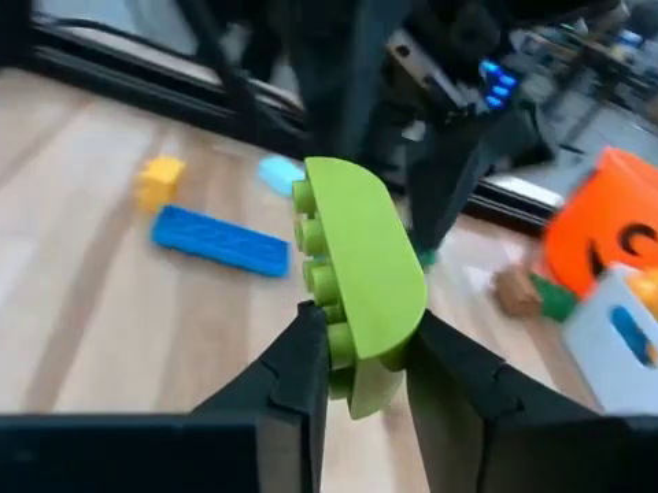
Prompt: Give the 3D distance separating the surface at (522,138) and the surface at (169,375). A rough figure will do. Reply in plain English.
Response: Close to 0.22m.

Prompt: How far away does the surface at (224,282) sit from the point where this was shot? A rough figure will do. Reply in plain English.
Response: 0.31m.

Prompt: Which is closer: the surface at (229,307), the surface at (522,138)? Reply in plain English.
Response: Closer: the surface at (522,138)

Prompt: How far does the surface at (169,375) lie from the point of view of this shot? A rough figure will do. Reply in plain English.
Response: Looks like 0.24m.

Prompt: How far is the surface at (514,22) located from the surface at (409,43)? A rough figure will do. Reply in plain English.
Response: 0.05m

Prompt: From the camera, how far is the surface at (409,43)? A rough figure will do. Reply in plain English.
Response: 0.20m from the camera.

